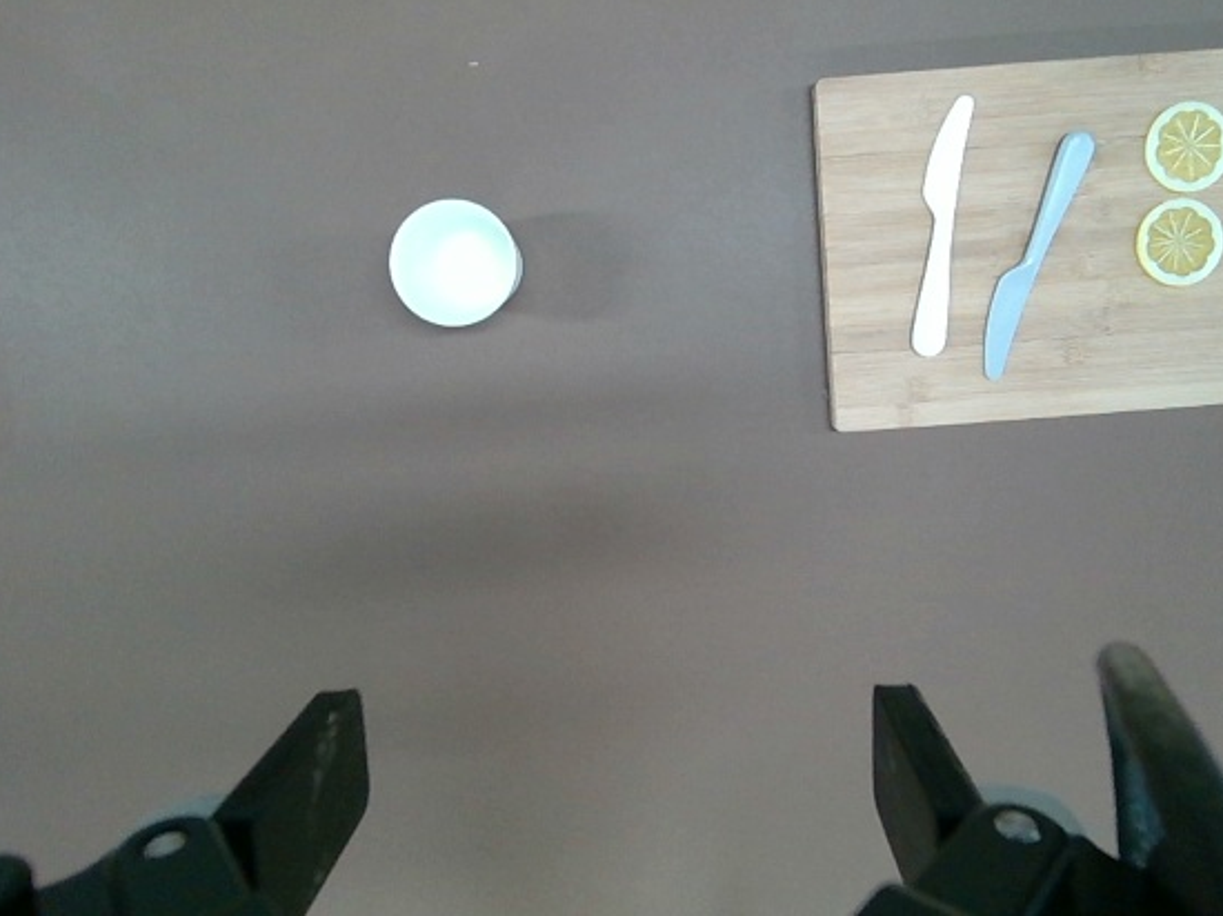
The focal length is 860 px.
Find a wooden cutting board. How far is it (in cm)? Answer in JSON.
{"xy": [1110, 339], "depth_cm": 58.8}
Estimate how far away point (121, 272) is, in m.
0.599
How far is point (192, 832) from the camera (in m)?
0.106
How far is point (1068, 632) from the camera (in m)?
0.620
